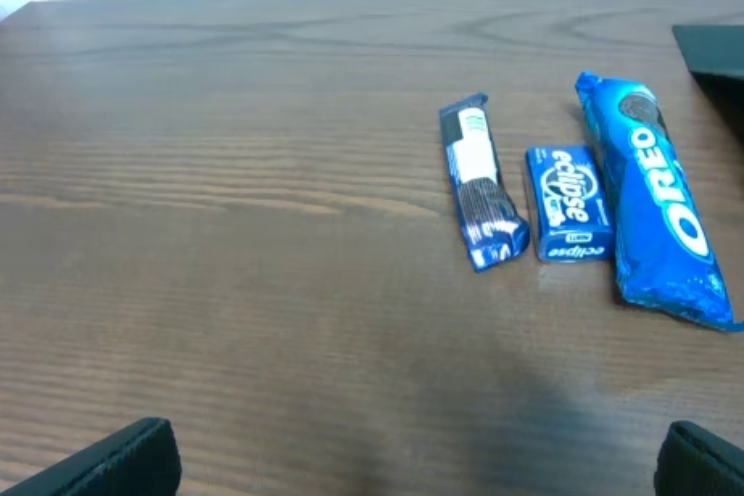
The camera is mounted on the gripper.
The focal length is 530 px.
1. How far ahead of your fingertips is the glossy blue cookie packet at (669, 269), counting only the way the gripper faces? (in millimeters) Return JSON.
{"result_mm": 138}
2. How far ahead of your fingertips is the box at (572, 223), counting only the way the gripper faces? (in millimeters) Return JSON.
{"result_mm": 183}
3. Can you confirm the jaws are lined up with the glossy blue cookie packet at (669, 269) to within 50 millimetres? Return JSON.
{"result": false}
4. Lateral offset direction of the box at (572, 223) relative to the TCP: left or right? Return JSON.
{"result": "right"}
